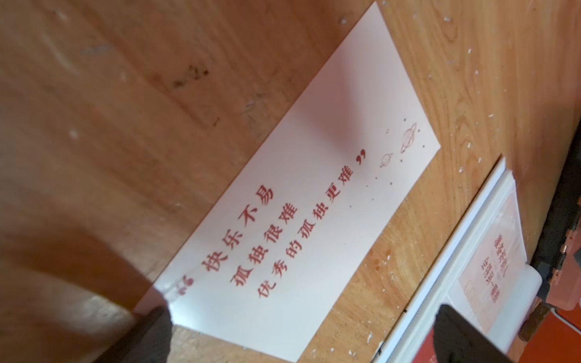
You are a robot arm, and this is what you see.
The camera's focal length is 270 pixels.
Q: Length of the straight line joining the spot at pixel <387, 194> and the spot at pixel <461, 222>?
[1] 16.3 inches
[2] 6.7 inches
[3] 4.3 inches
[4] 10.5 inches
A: [3] 4.3 inches
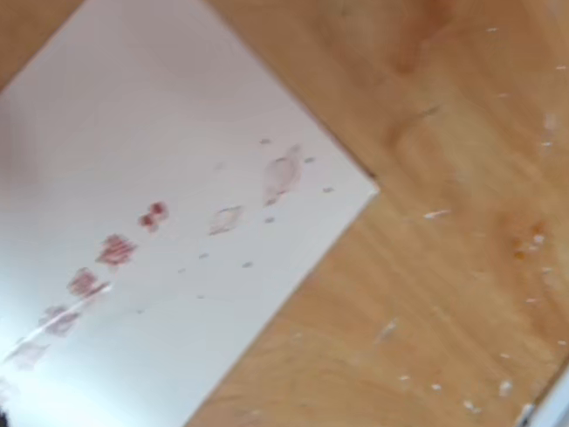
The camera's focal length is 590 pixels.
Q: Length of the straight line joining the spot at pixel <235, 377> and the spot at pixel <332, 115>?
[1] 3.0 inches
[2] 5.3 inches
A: [1] 3.0 inches
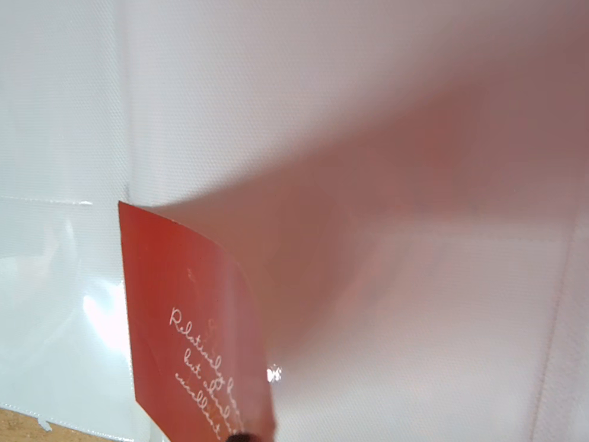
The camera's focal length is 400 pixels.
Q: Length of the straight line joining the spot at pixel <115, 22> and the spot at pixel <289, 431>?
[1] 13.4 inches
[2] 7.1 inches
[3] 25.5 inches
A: [2] 7.1 inches
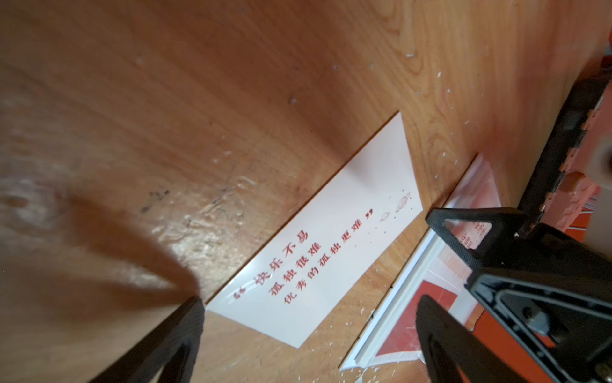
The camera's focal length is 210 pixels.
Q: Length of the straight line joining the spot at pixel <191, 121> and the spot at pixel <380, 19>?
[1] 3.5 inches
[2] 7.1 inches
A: [1] 3.5 inches
